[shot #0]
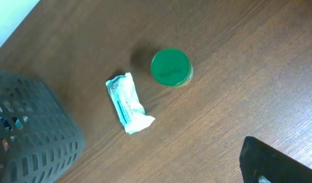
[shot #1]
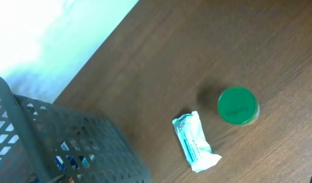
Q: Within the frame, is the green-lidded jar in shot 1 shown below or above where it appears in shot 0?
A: Below.
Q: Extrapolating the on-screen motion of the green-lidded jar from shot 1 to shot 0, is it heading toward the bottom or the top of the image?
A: The top.
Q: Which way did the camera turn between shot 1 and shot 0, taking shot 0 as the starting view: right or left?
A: Left.
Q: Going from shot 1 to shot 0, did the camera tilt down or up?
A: Down.
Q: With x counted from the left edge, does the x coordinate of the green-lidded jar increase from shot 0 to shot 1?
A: Yes.
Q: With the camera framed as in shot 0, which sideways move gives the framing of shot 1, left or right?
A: Left.
